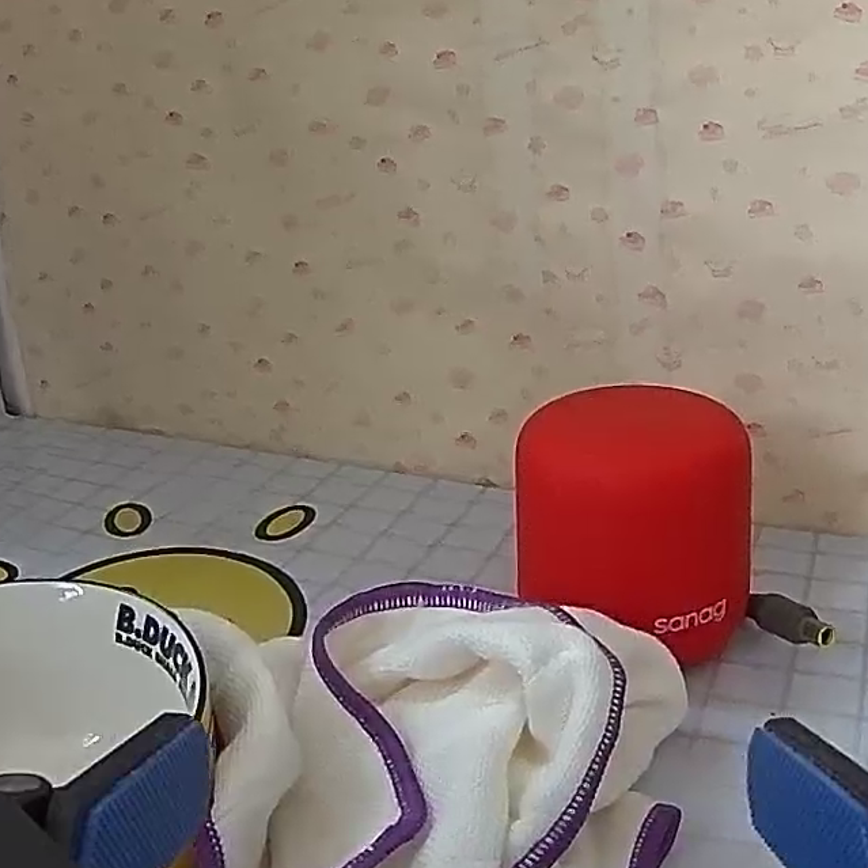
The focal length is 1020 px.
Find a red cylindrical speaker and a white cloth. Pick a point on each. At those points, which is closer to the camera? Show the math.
Red cylindrical speaker: pixel (629, 482), depth ~ 29.8 cm
White cloth: pixel (425, 765), depth ~ 24.4 cm
Depths: 24.4 < 29.8
Answer: white cloth
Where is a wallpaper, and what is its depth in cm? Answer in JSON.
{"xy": [463, 23], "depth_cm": 37.7}
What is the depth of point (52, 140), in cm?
47.5
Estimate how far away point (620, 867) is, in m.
0.24
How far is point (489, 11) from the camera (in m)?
0.37
